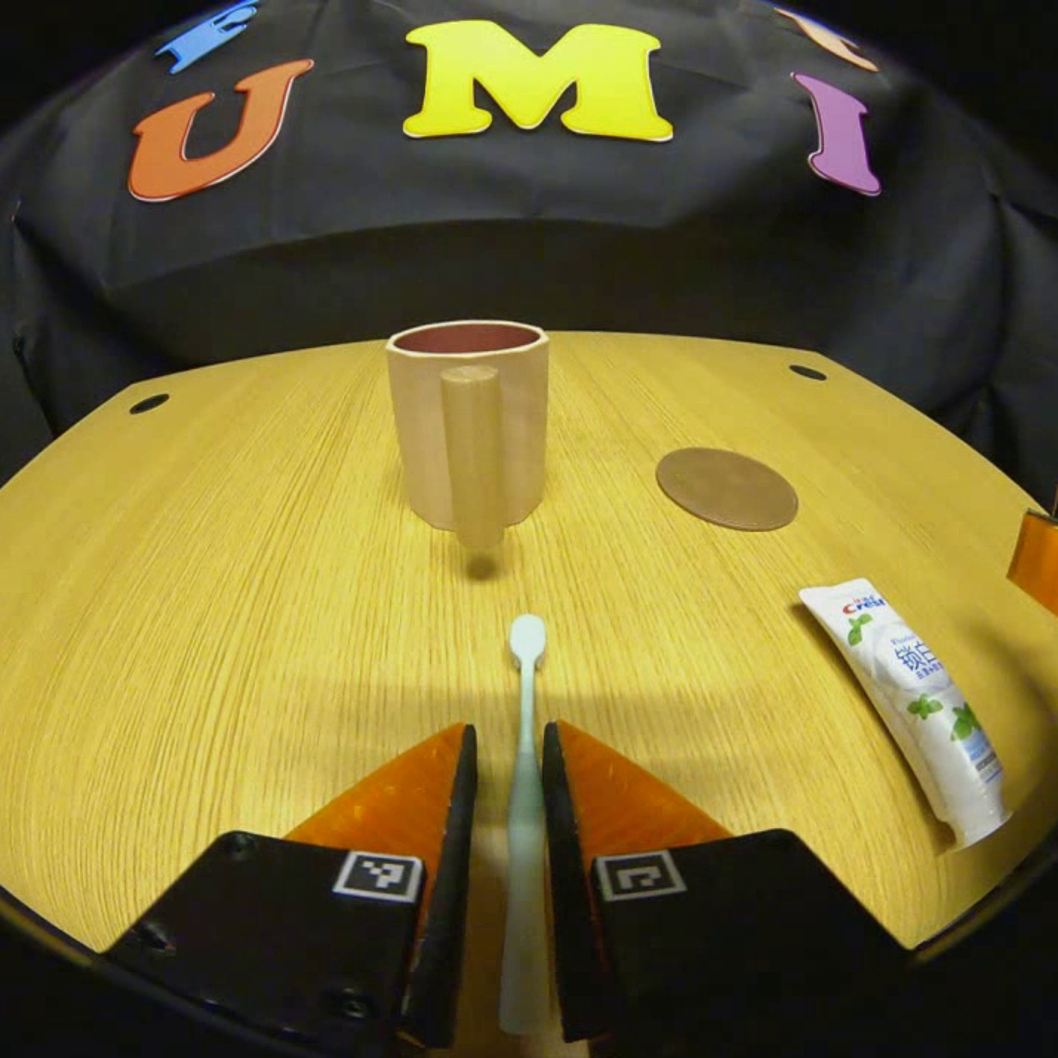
Along the camera's viewing axis, the coaster is 10.3 inches out.
The beige cup measures 2.6 inches across.
The beige cup at (470, 412) and the toothbrush at (523, 824) sit about 5.9 inches from each other.
Between the beige cup and the toothbrush, the one lying at greater depth is the beige cup.
